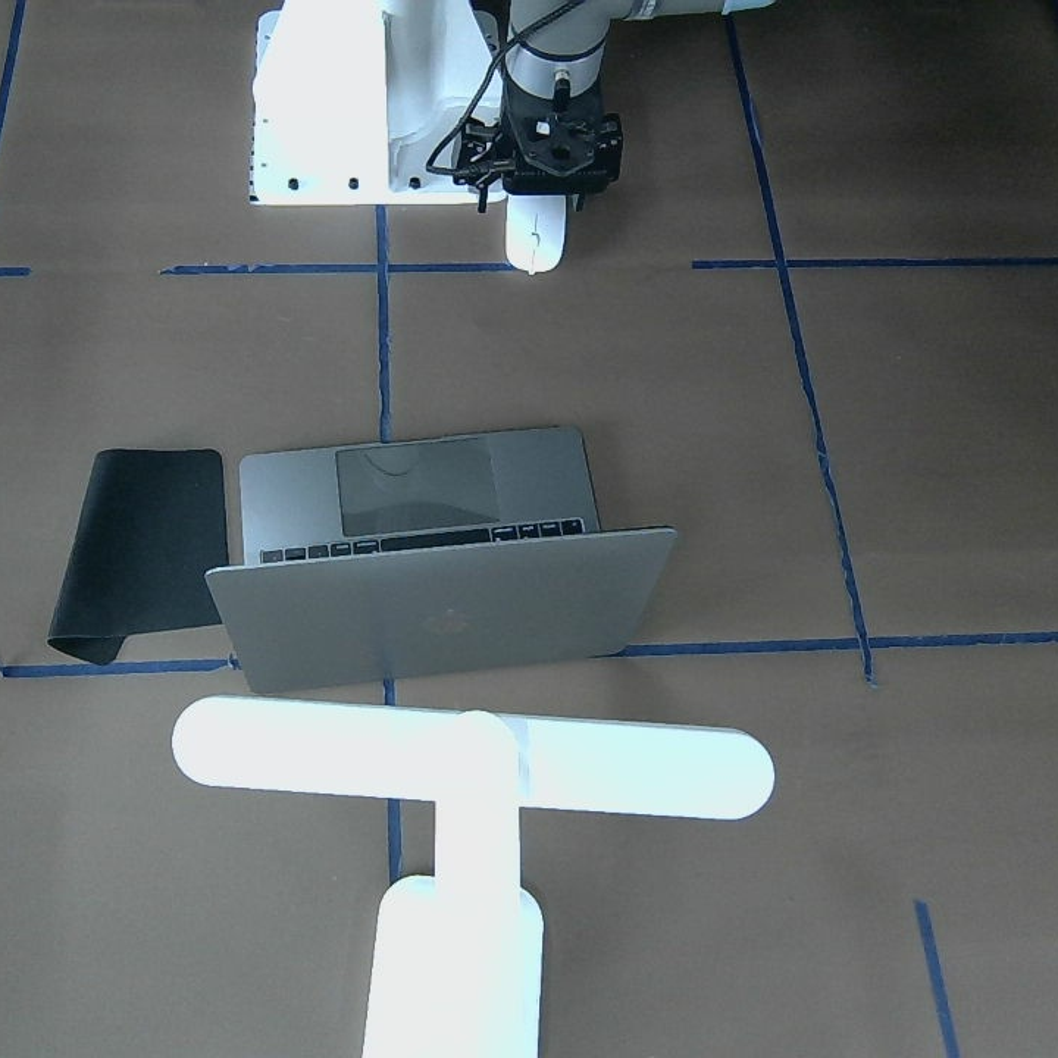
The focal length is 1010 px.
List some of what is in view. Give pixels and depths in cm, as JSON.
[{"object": "grey laptop", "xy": [428, 562], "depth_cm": 65.3}]
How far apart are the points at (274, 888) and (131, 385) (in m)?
0.465
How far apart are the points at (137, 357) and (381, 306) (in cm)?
23.3
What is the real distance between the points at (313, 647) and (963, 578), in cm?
56.7
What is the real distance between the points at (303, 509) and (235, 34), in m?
0.595
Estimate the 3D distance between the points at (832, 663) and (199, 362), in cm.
62.4
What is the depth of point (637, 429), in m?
0.934
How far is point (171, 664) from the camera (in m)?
0.825
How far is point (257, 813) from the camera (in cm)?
78.1
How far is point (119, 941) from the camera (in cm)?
73.9
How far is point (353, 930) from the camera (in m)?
0.751
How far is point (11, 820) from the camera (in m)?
0.774
